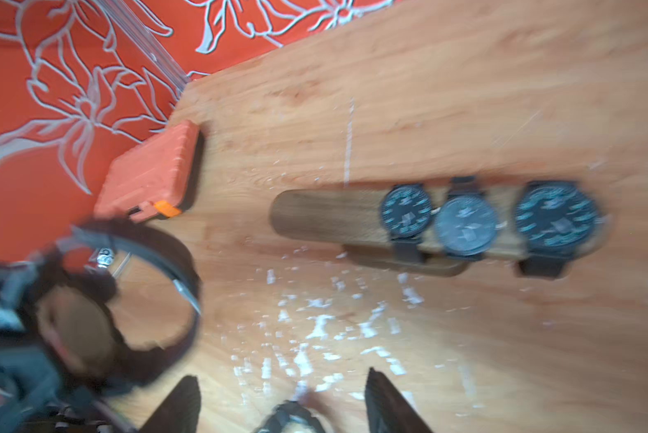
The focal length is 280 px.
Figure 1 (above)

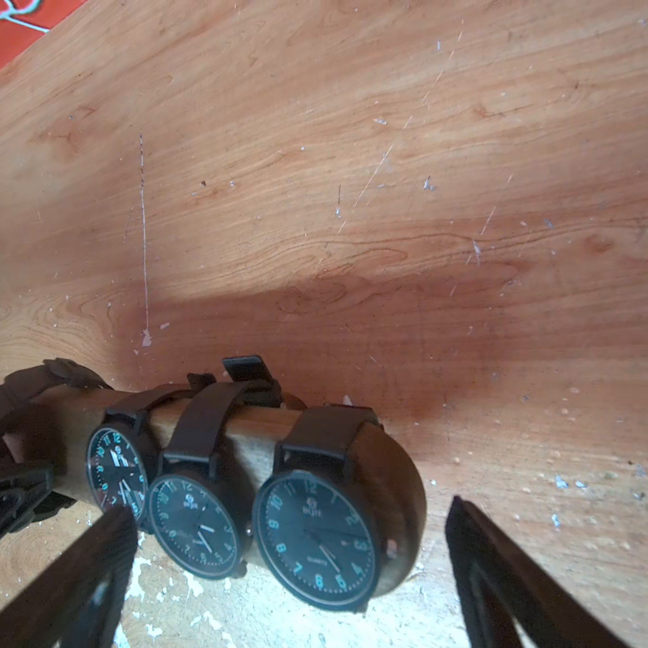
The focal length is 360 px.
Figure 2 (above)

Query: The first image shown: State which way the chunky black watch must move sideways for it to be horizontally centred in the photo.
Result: left
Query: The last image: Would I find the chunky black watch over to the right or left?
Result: left
